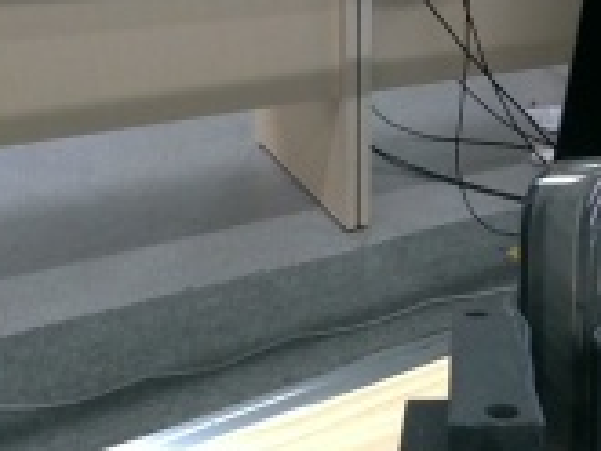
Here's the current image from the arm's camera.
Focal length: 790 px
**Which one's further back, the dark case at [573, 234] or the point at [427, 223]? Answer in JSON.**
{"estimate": "point at [427, 223]"}

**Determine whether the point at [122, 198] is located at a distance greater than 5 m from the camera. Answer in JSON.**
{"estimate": false}

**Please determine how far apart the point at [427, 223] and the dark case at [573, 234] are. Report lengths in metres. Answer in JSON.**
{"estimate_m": 1.77}

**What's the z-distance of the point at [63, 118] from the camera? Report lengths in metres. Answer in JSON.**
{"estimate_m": 1.52}

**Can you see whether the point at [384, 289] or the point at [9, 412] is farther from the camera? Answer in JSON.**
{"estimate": "point at [384, 289]"}

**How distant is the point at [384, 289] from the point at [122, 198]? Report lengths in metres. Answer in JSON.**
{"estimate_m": 0.72}

